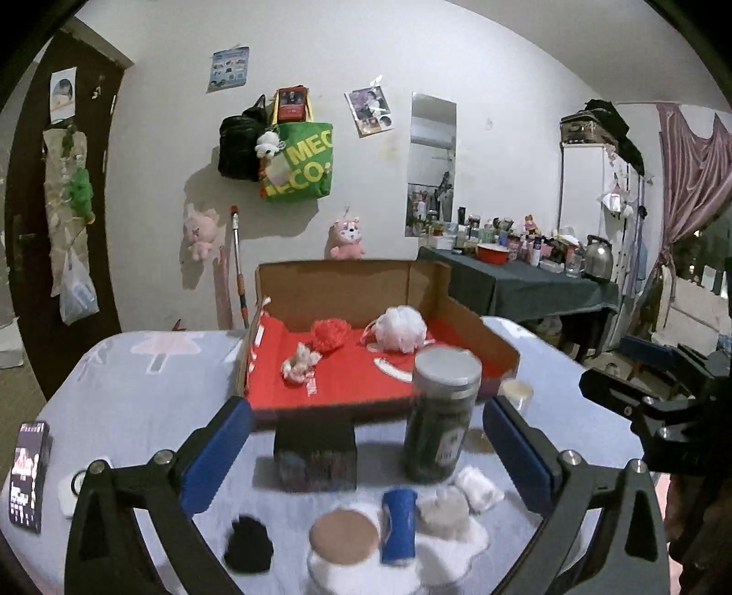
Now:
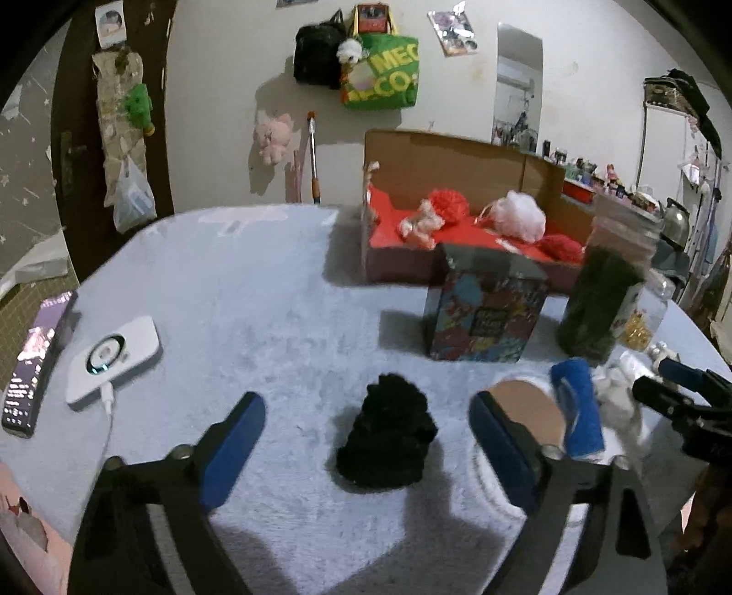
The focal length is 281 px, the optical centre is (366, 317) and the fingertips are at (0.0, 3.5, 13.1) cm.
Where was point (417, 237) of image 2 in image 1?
[293, 380]
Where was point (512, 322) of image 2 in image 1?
[336, 472]
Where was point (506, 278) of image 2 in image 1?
[317, 453]
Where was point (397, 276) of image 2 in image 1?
[272, 422]
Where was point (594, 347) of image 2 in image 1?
[427, 472]
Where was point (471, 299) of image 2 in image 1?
[298, 463]
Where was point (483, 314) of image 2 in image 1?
[311, 470]
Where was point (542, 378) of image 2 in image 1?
[374, 503]
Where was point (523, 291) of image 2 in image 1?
[334, 458]
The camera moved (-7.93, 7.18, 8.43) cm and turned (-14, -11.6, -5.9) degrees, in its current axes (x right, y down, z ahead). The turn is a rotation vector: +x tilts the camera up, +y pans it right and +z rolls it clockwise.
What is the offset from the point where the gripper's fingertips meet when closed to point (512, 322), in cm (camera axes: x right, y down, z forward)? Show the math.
Match in image 1: (336, 472)
Lens distortion: too large to triangulate
Depth ≈ 15.4 cm
Right of the camera ≈ 8.8 cm
Down from the camera ≈ 0.3 cm
From the fingertips = (right, down, depth) - fingertips = (8.8, 0.3, 15.4) - (0.0, 3.5, 13.1) = (8.8, -3.2, 2.3) cm
If I closed now, would that point be between the fingertips? no
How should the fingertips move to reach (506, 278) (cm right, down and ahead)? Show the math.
Match in image 1: (317, 453)
Lens distortion: too large to triangulate
Depth ≈ 13.8 cm
Right of the camera ≈ 7.6 cm
Down from the camera ≈ -2.1 cm
From the fingertips = (right, down, depth) - fingertips = (7.6, -2.1, 13.8) - (0.0, 3.5, 13.1) = (7.6, -5.6, 0.7) cm
If I closed now, would that point be between the fingertips? no
